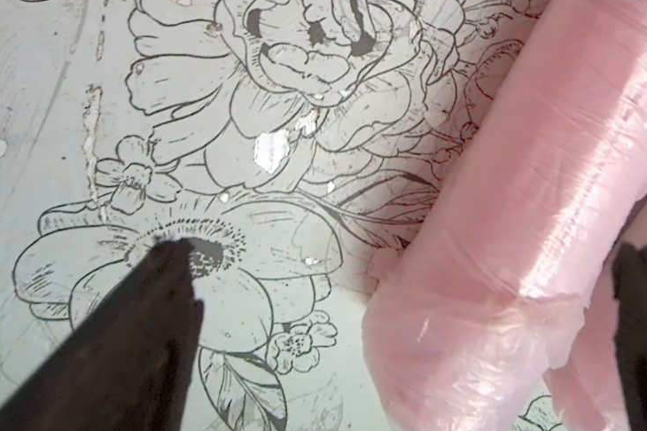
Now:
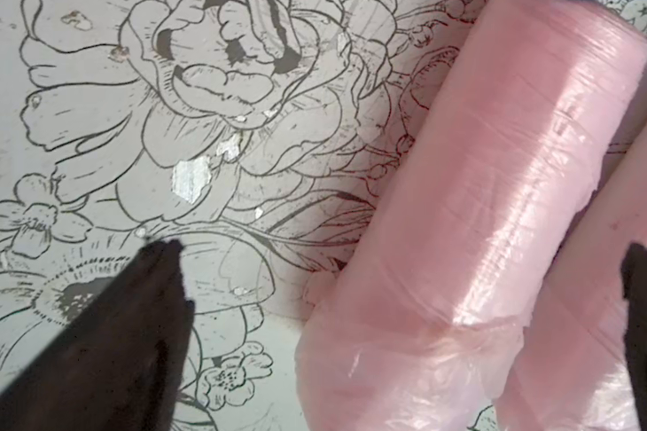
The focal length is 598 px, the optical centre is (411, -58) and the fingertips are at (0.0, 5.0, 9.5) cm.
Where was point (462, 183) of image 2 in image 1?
[529, 162]
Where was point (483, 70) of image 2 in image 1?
[550, 58]
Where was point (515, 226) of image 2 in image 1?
[581, 206]
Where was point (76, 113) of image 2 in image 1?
[173, 81]
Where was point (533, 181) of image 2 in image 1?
[598, 163]
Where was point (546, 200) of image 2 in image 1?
[610, 183]
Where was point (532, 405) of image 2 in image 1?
[587, 389]
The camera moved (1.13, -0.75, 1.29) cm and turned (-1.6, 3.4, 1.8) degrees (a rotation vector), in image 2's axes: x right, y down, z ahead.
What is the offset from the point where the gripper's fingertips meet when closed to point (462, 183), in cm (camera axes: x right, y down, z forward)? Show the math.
Same point in image 1: (529, 162)
Lens distortion: small
Without the rotation = (529, 162) rotated by (1.6, -3.4, -1.8) degrees = (498, 138)
Shift in y = 138 − 183 = -45 px
Pixels from centre = 138 − (-58) = 196 px
Depth = (focal length × move down − pixels from centre × move ahead) / shift = (598 × (-0.75) − 196 × 1.29) / (-45) = (-448.5 − 252.84) / (-45) = -701.34 / (-45) = 15.6 cm
Right of the camera ≈ 1.3 cm
Down from the camera ≈ 5.9 cm
From the fingertips = (right, down, depth) − fingertips = (1.3, 5.9, 15.6) − (0.0, 5.0, 9.5) = (1.3, 0.9, 6.1) cm
Would the fingertips close on that exact spot? no
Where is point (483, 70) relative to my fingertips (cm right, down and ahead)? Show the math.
Same point in image 1: (550, 58)
Lens distortion: small
Without the rotation = (550, 58) rotated by (1.6, -3.4, -1.8) degrees = (516, 36)
Shift in y = 36 − 70 = -34 px
Pixels from centre = 36 − (-58) = 94 px
Depth = (focal length × move down − pixels from centre × move ahead) / shift = (598 × (-0.75) − 94 × 1.29) / (-34) = (-448.5 − 121.26) / (-34) = -569.76 / (-34) = 16.8 cm
Right of the camera ≈ 2.0 cm
Down from the camera ≈ 3.3 cm
From the fingertips = (right, down, depth) − fingertips = (2.0, 3.3, 16.8) − (0.0, 5.0, 9.5) = (2.0, -1.7, 7.3) cm
Would the fingertips close on that exact spot? no
